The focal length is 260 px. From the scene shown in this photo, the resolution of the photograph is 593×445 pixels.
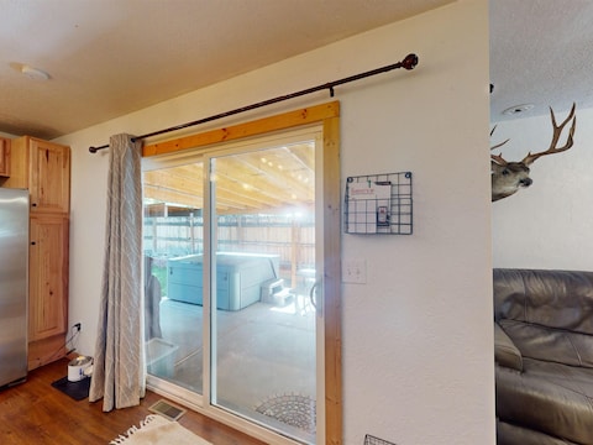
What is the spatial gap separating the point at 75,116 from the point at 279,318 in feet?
8.54

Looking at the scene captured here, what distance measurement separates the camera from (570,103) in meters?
2.45

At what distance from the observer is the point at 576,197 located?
103 inches

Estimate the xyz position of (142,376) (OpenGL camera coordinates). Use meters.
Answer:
(-1.28, -1.27, -2.02)

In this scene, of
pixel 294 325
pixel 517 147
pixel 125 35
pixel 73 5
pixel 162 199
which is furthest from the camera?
pixel 517 147

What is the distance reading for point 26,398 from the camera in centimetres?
190

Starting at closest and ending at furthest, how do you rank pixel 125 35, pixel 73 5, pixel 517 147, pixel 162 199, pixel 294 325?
1. pixel 73 5
2. pixel 125 35
3. pixel 294 325
4. pixel 162 199
5. pixel 517 147

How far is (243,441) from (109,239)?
179 cm

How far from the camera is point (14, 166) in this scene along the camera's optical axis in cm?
230

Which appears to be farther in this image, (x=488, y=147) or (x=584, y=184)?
(x=584, y=184)

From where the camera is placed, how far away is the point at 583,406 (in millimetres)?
1553

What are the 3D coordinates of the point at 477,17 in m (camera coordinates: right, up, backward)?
(0.80, 0.93, -1.31)

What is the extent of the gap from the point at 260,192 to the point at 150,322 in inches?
62.3

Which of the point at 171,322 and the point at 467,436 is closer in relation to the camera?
the point at 467,436

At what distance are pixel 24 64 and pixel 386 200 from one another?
93.2 inches

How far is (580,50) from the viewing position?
5.84ft

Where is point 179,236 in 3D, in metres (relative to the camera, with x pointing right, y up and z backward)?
(-1.05, -0.13, -2.21)

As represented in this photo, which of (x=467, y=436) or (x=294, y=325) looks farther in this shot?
(x=294, y=325)

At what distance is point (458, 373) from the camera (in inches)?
52.3

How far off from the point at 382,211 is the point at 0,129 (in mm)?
3780

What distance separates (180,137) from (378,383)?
2.08 m

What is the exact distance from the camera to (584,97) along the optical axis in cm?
238

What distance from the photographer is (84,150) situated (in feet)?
8.21
